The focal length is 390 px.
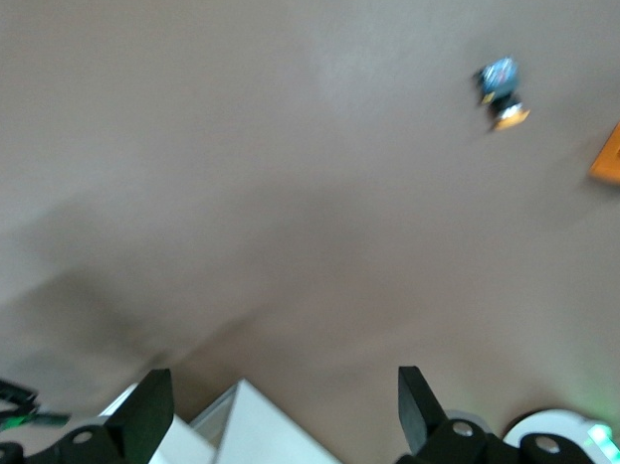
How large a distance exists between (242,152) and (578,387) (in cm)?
63.7

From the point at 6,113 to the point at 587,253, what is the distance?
2.703ft

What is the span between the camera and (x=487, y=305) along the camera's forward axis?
57.0 centimetres

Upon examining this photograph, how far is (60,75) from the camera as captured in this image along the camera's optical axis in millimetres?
496

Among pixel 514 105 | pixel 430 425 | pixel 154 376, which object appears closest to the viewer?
pixel 430 425

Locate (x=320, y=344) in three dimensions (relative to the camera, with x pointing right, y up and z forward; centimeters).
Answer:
(1.7, -17.4, 59.3)

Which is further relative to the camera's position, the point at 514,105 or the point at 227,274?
the point at 227,274

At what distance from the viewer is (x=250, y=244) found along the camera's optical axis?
0.553 m

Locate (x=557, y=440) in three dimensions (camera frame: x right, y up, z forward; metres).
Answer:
(0.062, -0.052, 0.094)

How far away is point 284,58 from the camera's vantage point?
19.07 inches

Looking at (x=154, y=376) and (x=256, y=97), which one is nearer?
(x=154, y=376)

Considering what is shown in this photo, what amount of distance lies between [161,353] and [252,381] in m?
0.149

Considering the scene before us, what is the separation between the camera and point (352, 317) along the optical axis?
58.0 cm

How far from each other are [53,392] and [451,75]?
0.772m

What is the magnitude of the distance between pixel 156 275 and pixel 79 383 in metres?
0.240

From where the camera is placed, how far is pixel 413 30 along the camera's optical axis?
473 mm

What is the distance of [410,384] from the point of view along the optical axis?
133 millimetres

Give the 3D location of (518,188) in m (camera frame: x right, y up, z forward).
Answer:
(0.285, 0.060, 0.522)

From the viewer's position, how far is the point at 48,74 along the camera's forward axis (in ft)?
1.625

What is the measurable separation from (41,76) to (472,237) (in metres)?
0.616

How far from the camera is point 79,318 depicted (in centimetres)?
58.8

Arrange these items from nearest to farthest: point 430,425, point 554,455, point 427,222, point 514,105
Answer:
1. point 554,455
2. point 430,425
3. point 514,105
4. point 427,222
